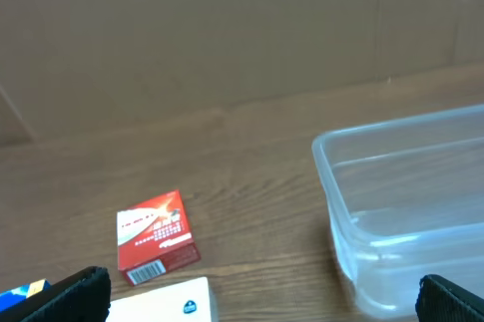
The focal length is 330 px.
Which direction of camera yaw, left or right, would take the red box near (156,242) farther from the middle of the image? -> right
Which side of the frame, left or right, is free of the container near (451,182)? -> left
